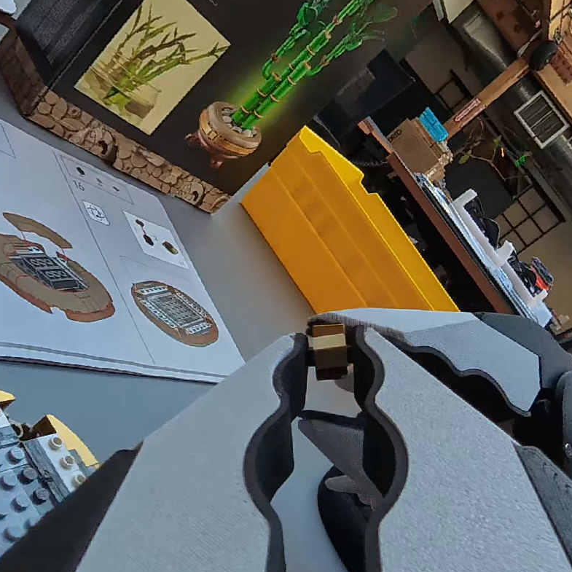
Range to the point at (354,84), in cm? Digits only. 272.9
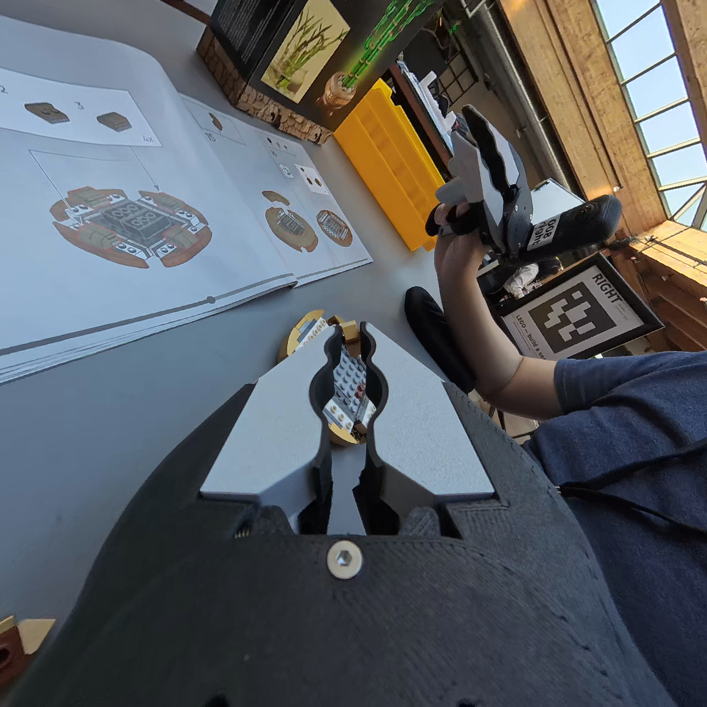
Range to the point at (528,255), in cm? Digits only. 35.1
